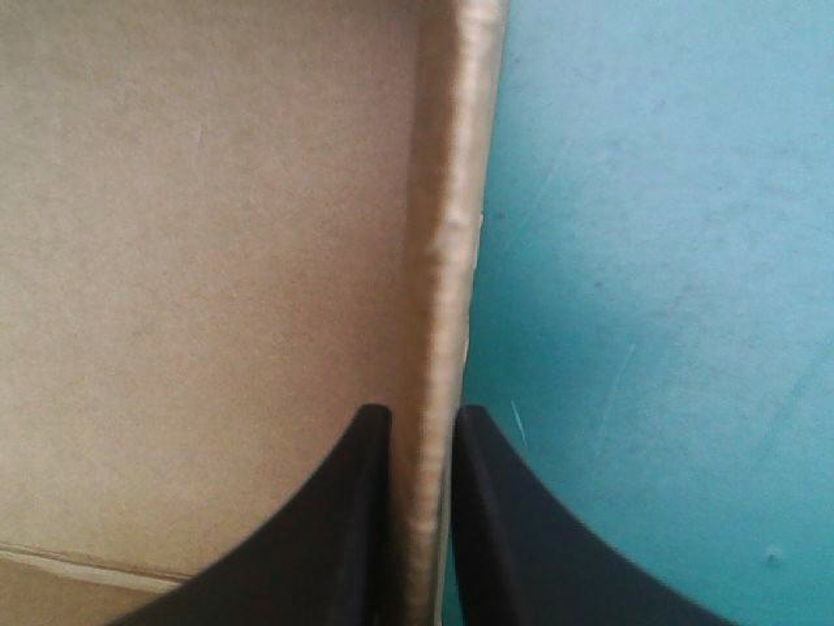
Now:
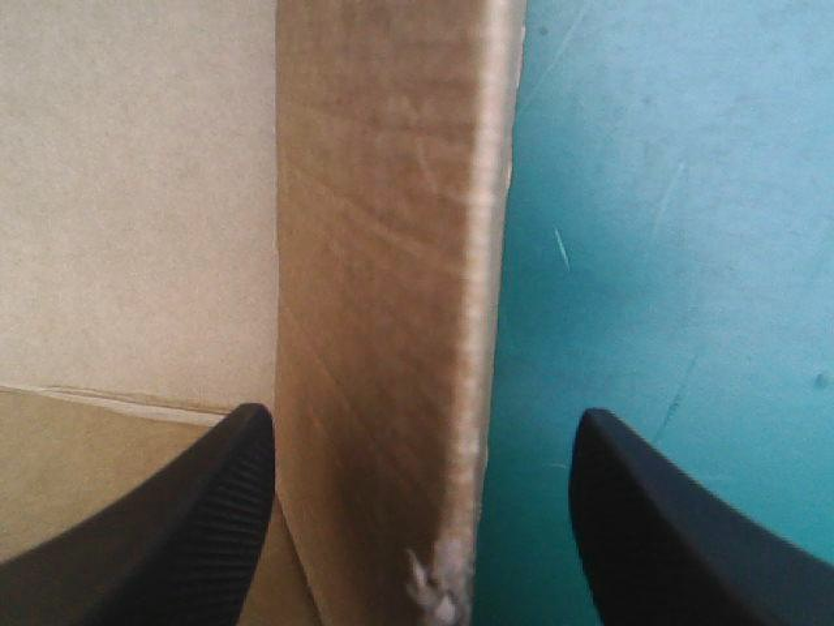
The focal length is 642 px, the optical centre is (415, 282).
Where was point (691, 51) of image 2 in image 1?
[639, 242]
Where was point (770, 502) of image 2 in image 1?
out of view
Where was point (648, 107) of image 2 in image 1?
[600, 290]
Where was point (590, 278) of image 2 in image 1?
[548, 449]
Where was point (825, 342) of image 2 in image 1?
[776, 523]
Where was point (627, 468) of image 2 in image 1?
on the gripper
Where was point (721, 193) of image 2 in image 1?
[671, 374]
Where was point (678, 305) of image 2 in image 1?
[633, 481]
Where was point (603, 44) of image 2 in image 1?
[558, 231]
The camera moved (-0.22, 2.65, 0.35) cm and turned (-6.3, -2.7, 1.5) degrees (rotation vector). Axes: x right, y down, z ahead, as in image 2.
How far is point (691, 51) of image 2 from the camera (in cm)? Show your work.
In image 1: (639, 242)
Lens distortion: small
Corrected for the turn = (639, 242) rotated by (6.3, 2.7, -1.5) degrees = (675, 162)
Parallax in y = 162 - 51 = 111 px
Pixels from centre = 162 - 282 = -120 px
Depth = (focal length × move down - pixels from centre × move ahead) / parallax = (642 × 2.65 - (-120) × 0.35) / 111 = (1701.3 - (-42)) / 111 = 1743.3 / 111 = 15.7 cm
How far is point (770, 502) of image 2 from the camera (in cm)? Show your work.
In image 1: out of view, so can't triangulate
Depth by eye ≈ 18.3 cm
